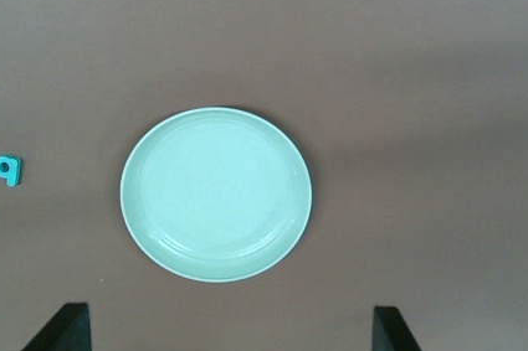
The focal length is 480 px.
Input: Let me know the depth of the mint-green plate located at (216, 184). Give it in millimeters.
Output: 519 millimeters.
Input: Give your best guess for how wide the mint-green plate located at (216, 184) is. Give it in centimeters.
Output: 19.8 centimeters.
